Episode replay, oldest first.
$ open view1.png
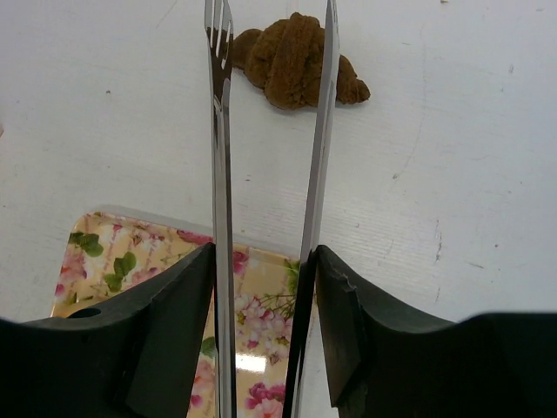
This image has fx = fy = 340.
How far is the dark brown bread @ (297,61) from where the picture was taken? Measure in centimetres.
Roughly 24.6 centimeters from the viewpoint.

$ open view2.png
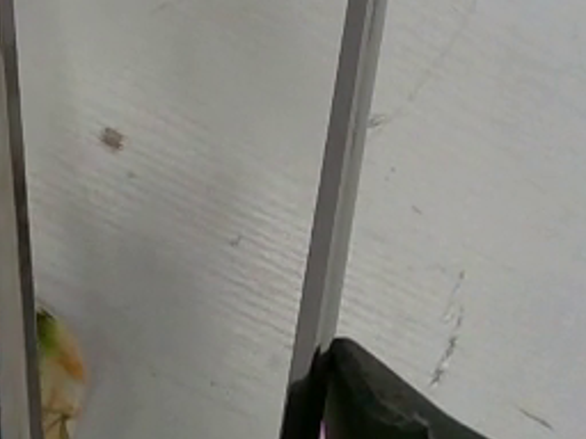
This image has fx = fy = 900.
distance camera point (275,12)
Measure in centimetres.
Its depth is about 25.4 centimeters.

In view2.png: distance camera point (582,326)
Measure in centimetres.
The depth is 26.8 centimeters.

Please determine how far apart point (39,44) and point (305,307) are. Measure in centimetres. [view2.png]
About 10.3 centimeters, straight-line.

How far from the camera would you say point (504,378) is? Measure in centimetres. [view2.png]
Roughly 26.3 centimeters.

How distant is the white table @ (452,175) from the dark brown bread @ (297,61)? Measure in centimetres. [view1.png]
Looks like 15.6 centimeters.

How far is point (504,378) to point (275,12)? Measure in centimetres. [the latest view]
About 12.3 centimeters apart.

